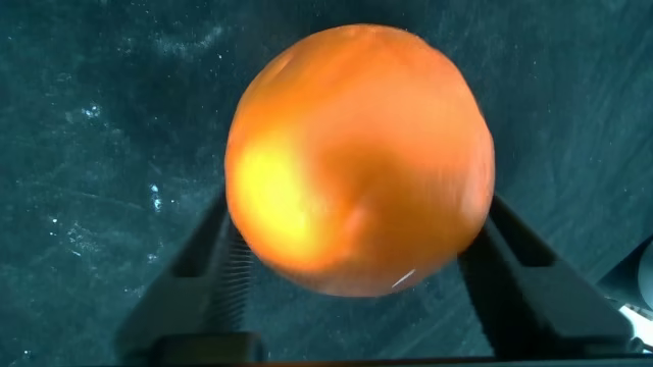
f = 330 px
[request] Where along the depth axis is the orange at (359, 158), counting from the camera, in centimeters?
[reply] It's about 5.7 centimeters away.
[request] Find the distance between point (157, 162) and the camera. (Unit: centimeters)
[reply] I'd estimate 11.2 centimeters.
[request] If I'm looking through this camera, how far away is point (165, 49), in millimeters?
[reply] That's 101 millimeters.
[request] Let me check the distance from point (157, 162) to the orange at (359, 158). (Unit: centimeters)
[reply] I'd say 8.3 centimeters.
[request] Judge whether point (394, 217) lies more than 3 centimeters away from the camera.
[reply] yes
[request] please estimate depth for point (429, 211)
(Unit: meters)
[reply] Looks like 0.063 meters.
